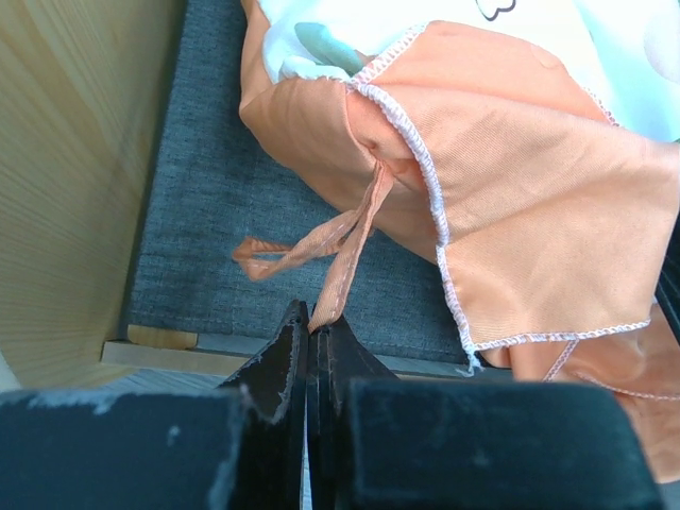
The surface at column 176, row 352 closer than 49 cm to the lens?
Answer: Yes
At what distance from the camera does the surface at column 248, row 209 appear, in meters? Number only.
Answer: 0.240
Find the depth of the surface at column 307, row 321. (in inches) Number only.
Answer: 4.9
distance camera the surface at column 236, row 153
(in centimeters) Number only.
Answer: 23.9
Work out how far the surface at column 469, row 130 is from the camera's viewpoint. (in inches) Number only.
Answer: 4.6
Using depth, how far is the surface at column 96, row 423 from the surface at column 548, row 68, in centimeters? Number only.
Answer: 13.9
